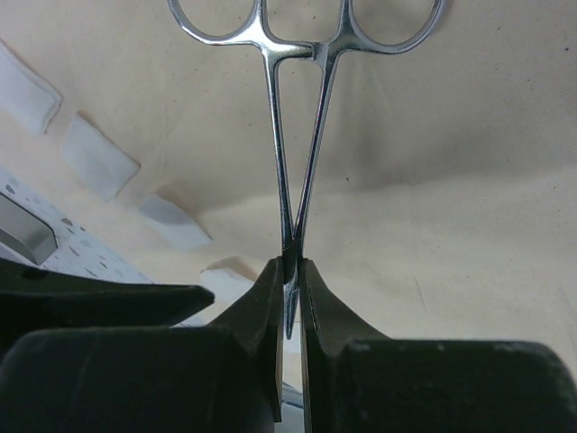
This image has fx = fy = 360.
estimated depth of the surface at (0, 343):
157 mm
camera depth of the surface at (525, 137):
112 mm
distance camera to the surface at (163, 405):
29 mm
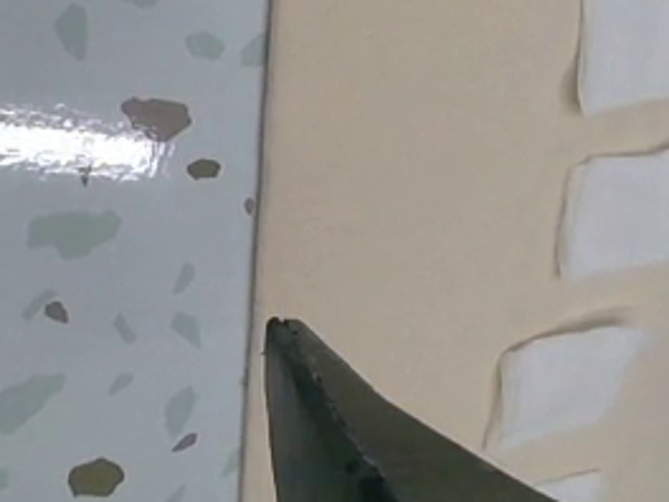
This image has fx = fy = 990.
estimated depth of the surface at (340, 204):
301 mm
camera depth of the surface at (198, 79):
255 mm
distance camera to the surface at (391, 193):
311 mm
